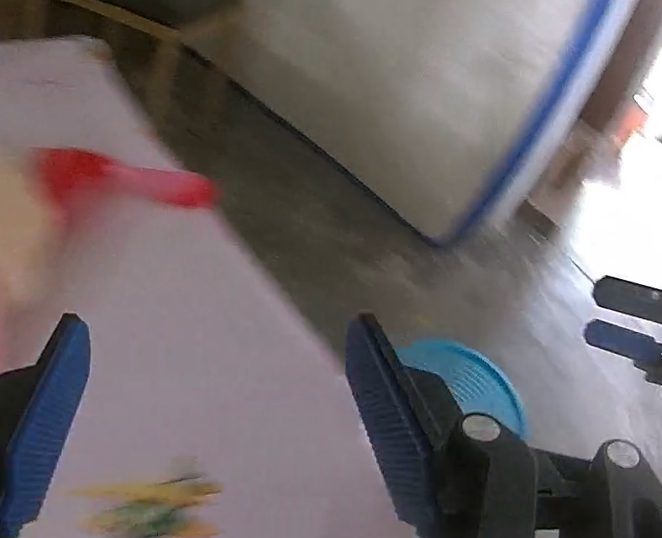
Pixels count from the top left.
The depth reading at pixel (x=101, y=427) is 0.23 m.
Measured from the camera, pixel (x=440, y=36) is 1.14 m away.
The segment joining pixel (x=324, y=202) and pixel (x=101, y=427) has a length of 1.09 m.
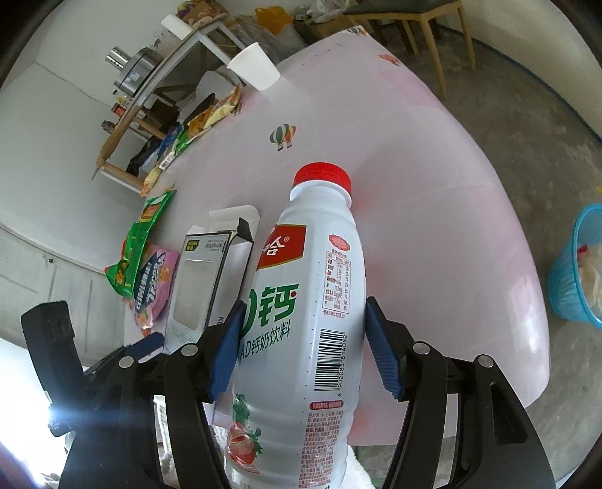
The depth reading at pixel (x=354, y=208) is 0.16 m.
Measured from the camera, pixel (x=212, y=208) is 0.27 m away.
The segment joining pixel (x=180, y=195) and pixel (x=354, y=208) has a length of 0.32 m.
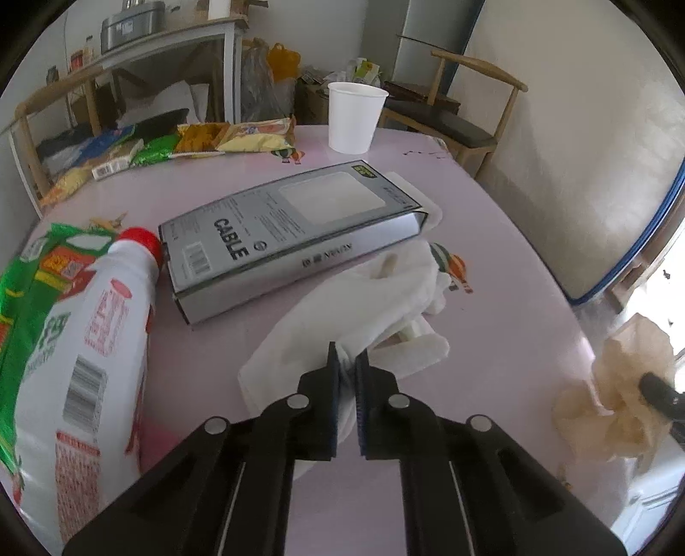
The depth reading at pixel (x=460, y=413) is 0.12 m.
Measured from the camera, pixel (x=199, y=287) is 0.11 m away.
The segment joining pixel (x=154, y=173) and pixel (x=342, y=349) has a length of 0.29 m.
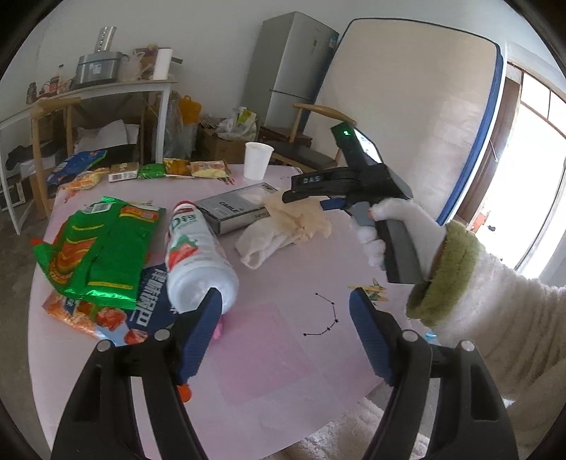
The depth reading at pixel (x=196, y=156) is 1.79 m.
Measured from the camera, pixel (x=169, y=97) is 1.14 m away.
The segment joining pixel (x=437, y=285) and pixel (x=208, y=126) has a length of 2.03 m.
